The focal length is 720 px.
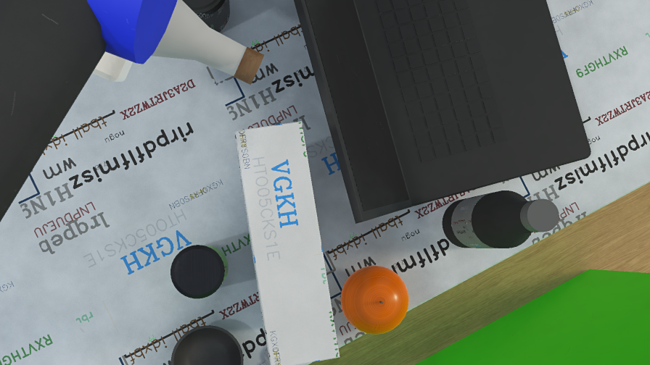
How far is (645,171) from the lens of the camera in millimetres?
905

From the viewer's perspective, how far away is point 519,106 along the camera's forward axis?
2.895ft

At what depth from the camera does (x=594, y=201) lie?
2.935ft

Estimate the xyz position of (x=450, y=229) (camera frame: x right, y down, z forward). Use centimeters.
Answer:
(14.7, 5.5, 83.8)

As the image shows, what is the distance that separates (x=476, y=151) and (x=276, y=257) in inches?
15.57

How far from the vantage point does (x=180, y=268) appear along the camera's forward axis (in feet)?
2.31

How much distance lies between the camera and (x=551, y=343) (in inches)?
57.17

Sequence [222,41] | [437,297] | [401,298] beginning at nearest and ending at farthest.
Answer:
[222,41] → [401,298] → [437,297]

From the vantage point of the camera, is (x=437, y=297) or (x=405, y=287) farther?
(x=437, y=297)

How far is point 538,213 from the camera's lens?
0.65 meters

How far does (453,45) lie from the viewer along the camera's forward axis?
0.88m

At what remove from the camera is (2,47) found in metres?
0.34

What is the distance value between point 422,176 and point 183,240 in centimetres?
29.4

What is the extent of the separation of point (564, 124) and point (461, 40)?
16.6 centimetres

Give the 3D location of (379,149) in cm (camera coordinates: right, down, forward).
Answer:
(6.0, -3.6, 78.0)

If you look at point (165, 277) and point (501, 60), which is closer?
point (165, 277)

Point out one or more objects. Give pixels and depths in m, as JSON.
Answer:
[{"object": "can", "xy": [199, 271], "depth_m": 0.704}, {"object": "bottle", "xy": [497, 220], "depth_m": 0.708}, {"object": "box", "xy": [286, 245], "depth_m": 0.561}]

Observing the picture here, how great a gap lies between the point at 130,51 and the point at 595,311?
4.452ft
